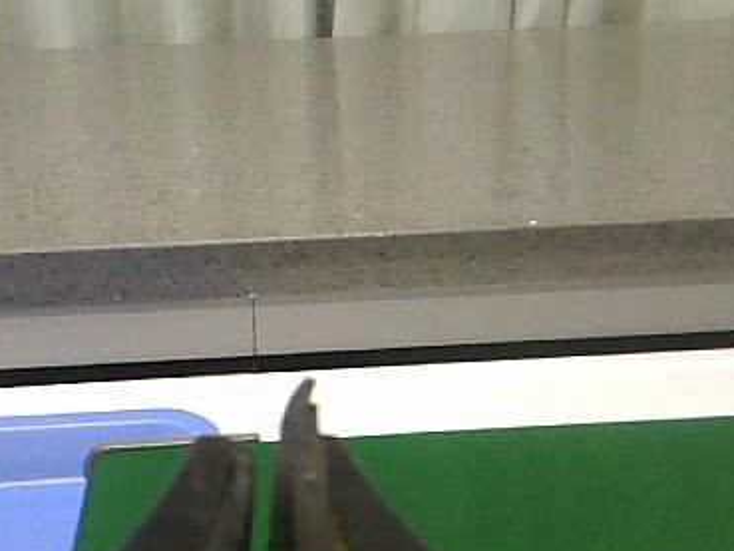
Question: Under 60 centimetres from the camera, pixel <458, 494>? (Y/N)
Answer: Y

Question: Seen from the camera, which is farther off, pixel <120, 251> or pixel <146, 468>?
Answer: pixel <120, 251>

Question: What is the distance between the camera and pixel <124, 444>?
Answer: 43.7 centimetres

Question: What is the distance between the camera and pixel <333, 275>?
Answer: 61.3 centimetres

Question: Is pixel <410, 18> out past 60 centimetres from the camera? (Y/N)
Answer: Y

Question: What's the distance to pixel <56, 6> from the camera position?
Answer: 105.1 centimetres

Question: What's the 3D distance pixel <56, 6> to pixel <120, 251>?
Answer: 57.7 centimetres

